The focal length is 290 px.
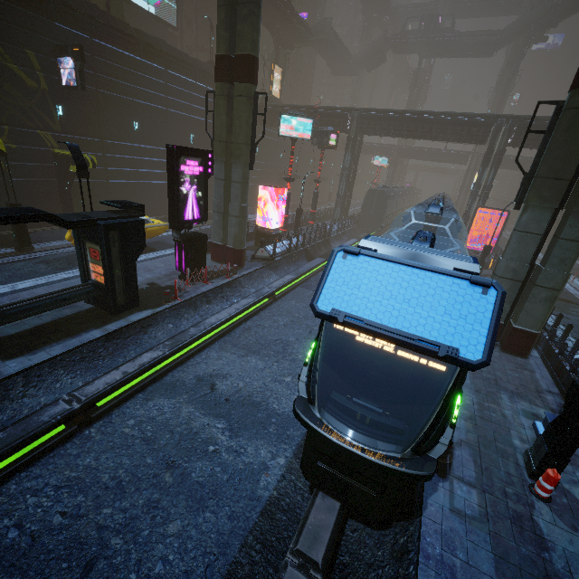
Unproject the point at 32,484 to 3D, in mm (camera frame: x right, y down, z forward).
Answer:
(-5546, 4201, 6238)

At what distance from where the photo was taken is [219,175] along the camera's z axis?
1560 cm

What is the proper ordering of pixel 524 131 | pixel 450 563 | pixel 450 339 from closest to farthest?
pixel 450 339
pixel 450 563
pixel 524 131

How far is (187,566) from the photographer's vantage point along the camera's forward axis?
17.5ft

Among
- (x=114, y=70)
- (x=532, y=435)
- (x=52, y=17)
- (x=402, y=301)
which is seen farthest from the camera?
(x=114, y=70)

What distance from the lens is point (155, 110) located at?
952 inches

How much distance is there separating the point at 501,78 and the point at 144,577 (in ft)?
254

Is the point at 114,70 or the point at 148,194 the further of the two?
the point at 148,194

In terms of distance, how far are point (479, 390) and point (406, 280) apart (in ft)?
24.1

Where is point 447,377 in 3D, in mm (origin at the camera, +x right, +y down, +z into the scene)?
(2646, 1478, 4852)

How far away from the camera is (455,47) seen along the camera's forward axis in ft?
168

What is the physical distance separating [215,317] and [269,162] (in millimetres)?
35585

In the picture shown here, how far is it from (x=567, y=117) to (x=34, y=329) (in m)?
18.3

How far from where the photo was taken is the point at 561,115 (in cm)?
932

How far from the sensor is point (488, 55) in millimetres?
50719

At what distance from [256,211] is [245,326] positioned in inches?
1068

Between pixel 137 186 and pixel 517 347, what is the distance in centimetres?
2795

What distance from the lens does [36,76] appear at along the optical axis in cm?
1712

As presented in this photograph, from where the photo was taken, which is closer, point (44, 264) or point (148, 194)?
point (44, 264)

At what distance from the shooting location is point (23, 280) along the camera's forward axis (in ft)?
40.4

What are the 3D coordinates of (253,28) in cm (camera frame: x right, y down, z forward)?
(-156, -1141, 1266)

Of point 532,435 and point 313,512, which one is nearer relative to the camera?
point 313,512

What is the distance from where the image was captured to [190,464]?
707cm
